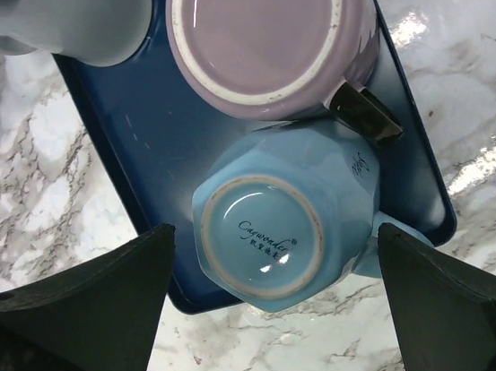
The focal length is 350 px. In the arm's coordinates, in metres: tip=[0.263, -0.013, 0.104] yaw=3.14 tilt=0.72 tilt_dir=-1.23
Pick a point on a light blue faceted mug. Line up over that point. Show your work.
Light blue faceted mug: at (288, 219)
Where the gripper would land: (275, 232)
Error right in the picture ≈ 0.013 m
Error up in the picture ≈ 0.013 m
Picture right, in the arm's axes = (cos(yaw), sin(yaw)) = (cos(3.14), sin(3.14)) = (-1.000, 0.002)
Picture up, in the arm's axes = (-sin(yaw), cos(yaw)) = (-0.002, -1.000)
Move = error right · picture right + error up · picture up = 0.013 · (-1.000, 0.002) + 0.013 · (-0.002, -1.000) = (-0.013, -0.013) m
New position = tip + move = (0.263, -0.013) + (-0.013, -0.013) = (0.250, -0.026) m
Distance to move = √((-0.013)² + (-0.013)²) = 0.018 m
Lined up before the move (within 0.02 m)? 0.018 < 0.02, so yes
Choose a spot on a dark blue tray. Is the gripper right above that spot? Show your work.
Dark blue tray: at (158, 136)
Where the gripper would land: (275, 232)
Error right in the picture ≈ -0.118 m
Error up in the picture ≈ 0.034 m
Picture right, in the arm's axes = (cos(yaw), sin(yaw)) = (cos(3.14), sin(3.14)) = (-1.000, 0.002)
Picture up, in the arm's axes = (-sin(yaw), cos(yaw)) = (-0.002, -1.000)
Move = error right · picture right + error up · picture up = -0.118 · (-1.000, 0.002) + 0.034 · (-0.002, -1.000) = (0.118, -0.034) m
New position = tip + move = (0.263, -0.013) + (0.118, -0.034) = (0.381, -0.047) m
Distance to move = √(0.118² + (-0.034)²) = 0.123 m
Lined up (within 0.02 m)? 0.123 ≥ 0.02, so no
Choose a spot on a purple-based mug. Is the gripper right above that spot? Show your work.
Purple-based mug: at (272, 44)
Where the gripper would land: (275, 232)
Error right in the picture ≈ 0.000 m
Error up in the picture ≈ 0.075 m
Picture right, in the arm's axes = (cos(yaw), sin(yaw)) = (cos(3.14), sin(3.14)) = (-1.000, 0.002)
Picture up, in the arm's axes = (-sin(yaw), cos(yaw)) = (-0.002, -1.000)
Move = error right · picture right + error up · picture up = 0.000 · (-1.000, 0.002) + 0.075 · (-0.002, -1.000) = (0.000, -0.075) m
New position = tip + move = (0.263, -0.013) + (0.000, -0.075) = (0.263, -0.088) m
Distance to move = √(0.000² + (-0.075)²) = 0.075 m
Lined up (within 0.02 m)? 0.075 ≥ 0.02, so no
